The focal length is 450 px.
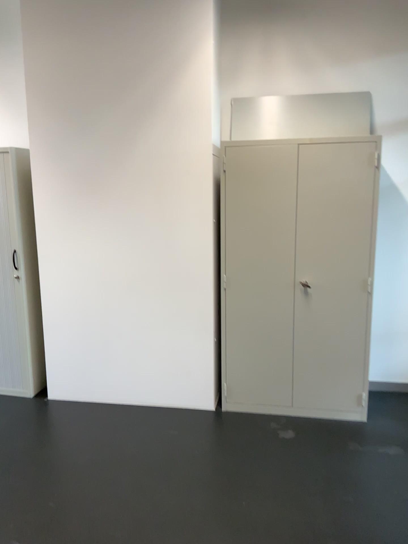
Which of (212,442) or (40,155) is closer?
(212,442)

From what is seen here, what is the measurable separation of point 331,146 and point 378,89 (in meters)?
0.76

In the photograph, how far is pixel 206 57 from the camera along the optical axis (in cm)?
291

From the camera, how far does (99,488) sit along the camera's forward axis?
2.42 m

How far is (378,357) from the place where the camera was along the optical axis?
11.6 ft

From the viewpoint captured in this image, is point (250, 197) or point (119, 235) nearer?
point (250, 197)

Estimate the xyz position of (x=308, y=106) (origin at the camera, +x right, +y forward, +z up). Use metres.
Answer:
(0.76, 3.28, 1.16)

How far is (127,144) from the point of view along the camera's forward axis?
308cm

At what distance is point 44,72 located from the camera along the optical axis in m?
3.09

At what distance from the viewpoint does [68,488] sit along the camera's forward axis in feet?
7.94

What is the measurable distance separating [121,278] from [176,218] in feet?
1.96

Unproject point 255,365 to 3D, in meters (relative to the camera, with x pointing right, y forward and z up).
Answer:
(0.36, 3.18, -0.70)

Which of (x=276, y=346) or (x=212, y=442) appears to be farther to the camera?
(x=276, y=346)

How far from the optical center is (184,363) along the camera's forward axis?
130 inches

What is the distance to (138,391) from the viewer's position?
11.1ft

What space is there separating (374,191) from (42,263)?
7.72ft

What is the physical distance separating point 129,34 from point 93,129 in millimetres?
658

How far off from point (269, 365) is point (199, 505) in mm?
1123

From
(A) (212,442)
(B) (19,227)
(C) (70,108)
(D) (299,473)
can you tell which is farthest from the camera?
(B) (19,227)

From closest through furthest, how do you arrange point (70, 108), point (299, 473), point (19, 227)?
point (299, 473)
point (70, 108)
point (19, 227)

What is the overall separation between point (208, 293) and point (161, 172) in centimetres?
90

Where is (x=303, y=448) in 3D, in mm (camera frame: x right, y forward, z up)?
(621, 2791, -1125)

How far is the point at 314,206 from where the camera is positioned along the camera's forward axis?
2.92 meters
